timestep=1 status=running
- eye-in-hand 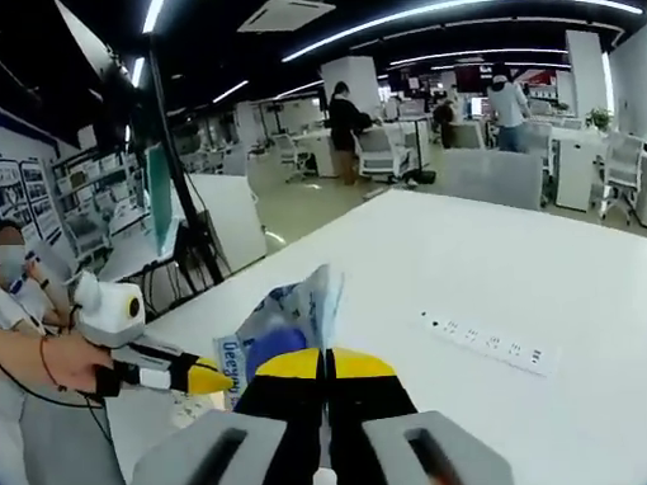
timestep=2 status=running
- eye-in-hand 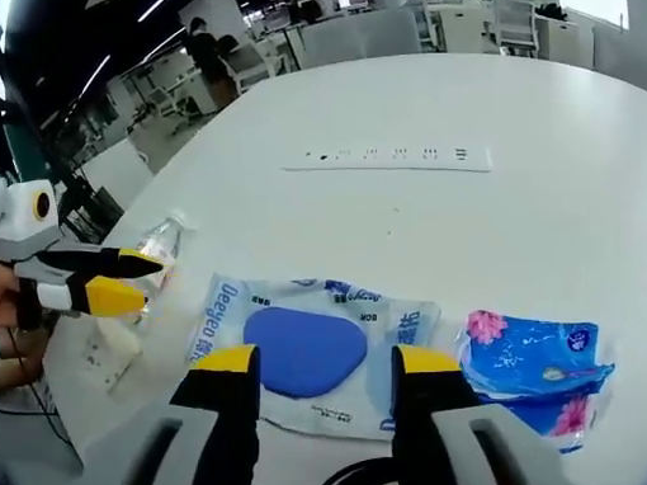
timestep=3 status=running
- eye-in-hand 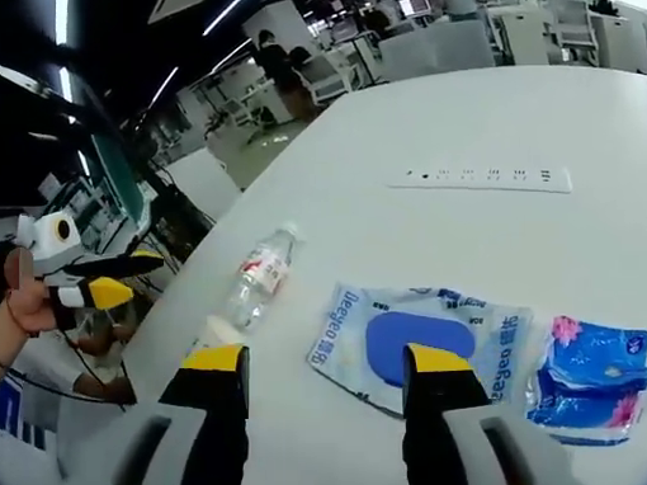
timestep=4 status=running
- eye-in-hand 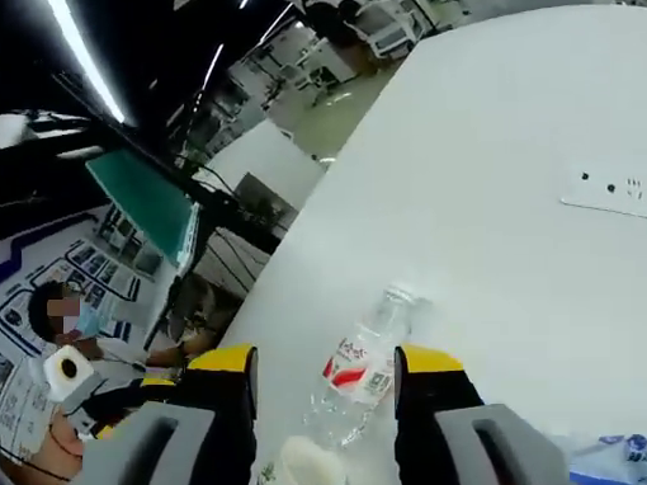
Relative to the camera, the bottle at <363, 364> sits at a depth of 20 cm.
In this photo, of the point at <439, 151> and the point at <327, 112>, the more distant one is the point at <327, 112>.
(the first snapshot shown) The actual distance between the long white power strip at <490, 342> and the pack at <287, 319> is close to 38 cm.
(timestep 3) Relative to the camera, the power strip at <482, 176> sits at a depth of 34 cm.
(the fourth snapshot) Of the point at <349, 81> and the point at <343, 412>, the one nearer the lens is the point at <343, 412>.
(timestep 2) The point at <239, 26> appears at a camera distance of 340 cm.
